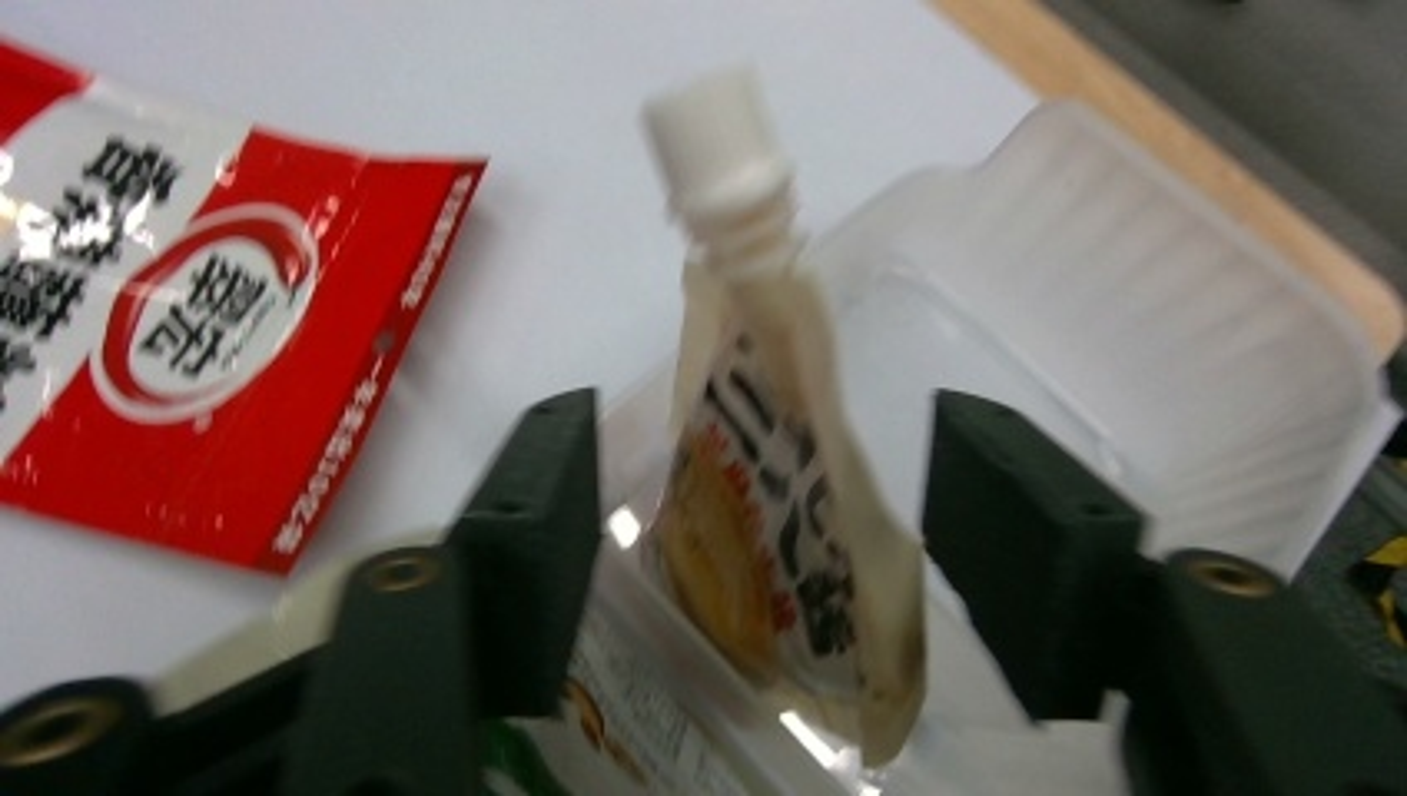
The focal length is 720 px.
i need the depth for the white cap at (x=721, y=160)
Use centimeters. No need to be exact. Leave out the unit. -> 10
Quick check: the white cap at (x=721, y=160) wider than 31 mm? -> No.
